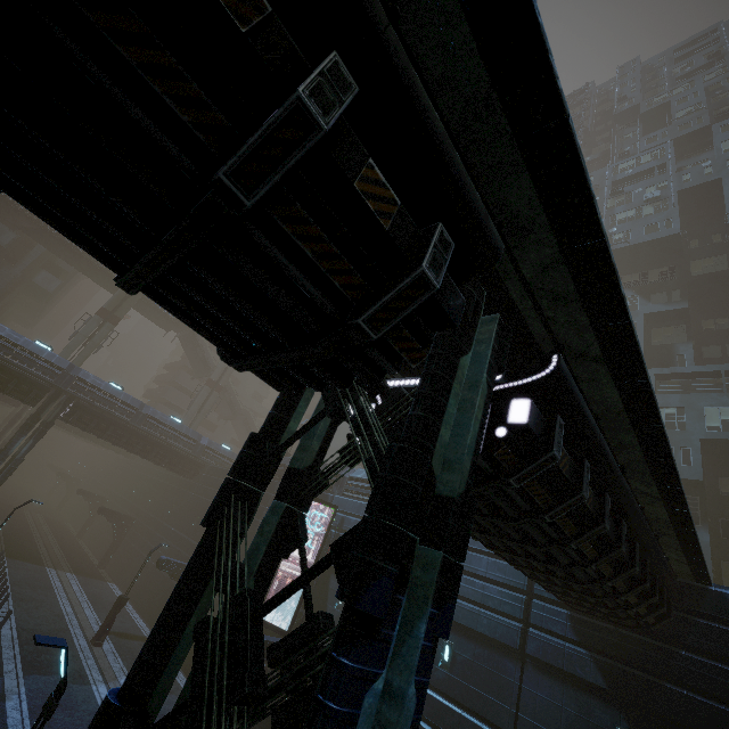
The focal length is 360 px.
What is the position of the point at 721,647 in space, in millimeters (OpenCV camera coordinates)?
(9850, 7808, 10055)

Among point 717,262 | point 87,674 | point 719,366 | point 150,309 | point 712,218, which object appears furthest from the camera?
point 150,309

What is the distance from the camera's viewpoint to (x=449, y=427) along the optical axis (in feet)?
12.1

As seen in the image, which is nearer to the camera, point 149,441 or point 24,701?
point 24,701

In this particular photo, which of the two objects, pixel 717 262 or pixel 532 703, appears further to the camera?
pixel 717 262

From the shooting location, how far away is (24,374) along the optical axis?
28.6 metres

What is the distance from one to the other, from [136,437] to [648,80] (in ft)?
263

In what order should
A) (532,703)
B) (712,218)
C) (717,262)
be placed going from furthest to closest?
(712,218)
(717,262)
(532,703)

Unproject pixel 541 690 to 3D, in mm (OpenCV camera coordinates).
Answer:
(5782, 10653, 11898)

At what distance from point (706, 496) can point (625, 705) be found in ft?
70.0

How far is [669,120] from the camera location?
1827 inches

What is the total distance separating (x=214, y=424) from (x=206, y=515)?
201 feet

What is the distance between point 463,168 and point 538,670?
15854mm

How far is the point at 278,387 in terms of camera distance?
181 inches

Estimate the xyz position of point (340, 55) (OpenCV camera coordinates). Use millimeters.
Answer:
(-162, -2042, 2406)

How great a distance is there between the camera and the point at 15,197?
119 inches

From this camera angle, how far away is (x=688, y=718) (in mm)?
9703

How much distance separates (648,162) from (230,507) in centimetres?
5245

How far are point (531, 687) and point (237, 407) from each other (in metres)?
46.6

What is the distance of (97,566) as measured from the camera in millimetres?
35344

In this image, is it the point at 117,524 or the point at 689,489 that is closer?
the point at 689,489

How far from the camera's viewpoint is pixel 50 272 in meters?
50.3

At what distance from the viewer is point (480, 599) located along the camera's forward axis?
14320 millimetres
